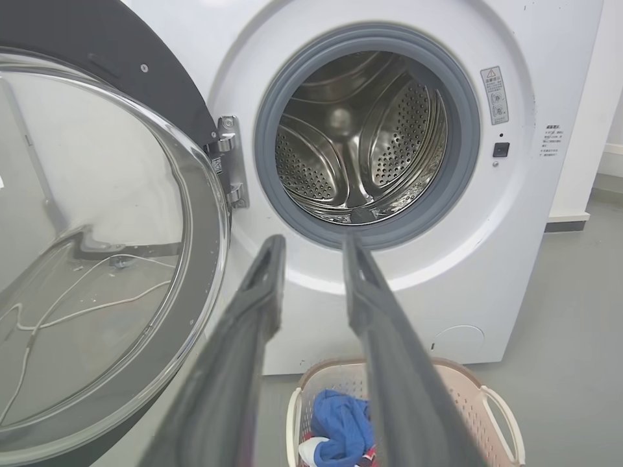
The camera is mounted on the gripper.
Query: Could you figure out which of point (590, 128) and point (491, 443) is farther away?
Result: point (590, 128)
Query: Give me the depth of point (111, 106). A rough figure will do.
Result: 0.27 meters
Query: How far back from the lens is point (194, 196)? A rough figure will do.
Result: 0.35 meters
Query: How far back from the lens is point (232, 117)? A rough figure will do.
Result: 0.46 meters
